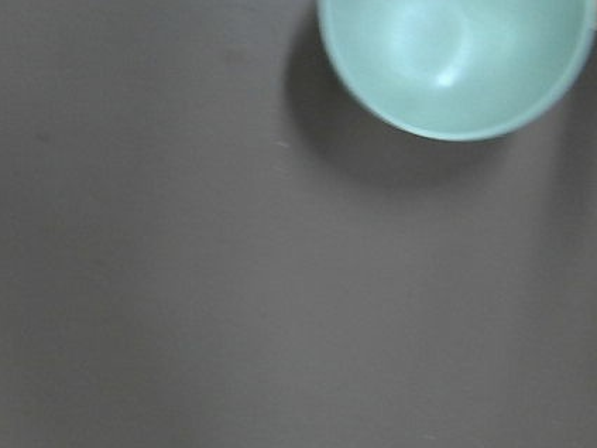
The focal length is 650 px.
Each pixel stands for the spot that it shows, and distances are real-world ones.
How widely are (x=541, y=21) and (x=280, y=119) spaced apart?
0.488 ft

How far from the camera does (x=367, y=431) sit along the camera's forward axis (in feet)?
1.245

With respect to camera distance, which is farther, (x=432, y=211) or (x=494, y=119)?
(x=432, y=211)

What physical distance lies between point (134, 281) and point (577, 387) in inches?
10.43

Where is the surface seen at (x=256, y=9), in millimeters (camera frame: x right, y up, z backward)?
(-24, 122, -369)

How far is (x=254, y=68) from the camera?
0.369 m

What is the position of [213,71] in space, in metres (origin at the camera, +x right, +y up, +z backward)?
(-0.048, 0.086, -0.366)

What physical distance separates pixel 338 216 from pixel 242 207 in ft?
0.181

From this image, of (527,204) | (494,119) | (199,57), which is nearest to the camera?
(494,119)

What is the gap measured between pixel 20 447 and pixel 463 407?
0.829 ft

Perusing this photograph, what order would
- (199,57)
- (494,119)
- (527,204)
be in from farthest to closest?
(527,204) → (199,57) → (494,119)

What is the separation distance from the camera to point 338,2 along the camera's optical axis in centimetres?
34.4

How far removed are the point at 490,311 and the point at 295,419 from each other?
0.422 feet

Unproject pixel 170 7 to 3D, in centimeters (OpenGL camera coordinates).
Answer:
(-7.2, 12.1, -36.2)

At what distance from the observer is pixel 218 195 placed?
36.7 cm

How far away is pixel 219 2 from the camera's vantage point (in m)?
0.366

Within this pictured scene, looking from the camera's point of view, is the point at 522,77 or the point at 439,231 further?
the point at 439,231

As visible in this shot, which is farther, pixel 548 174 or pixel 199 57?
pixel 548 174

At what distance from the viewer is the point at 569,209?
1.292ft

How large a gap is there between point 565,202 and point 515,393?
11.5cm

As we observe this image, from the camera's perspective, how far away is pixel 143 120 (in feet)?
1.183

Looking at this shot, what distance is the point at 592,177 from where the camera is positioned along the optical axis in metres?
0.395

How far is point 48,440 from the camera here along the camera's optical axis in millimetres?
355
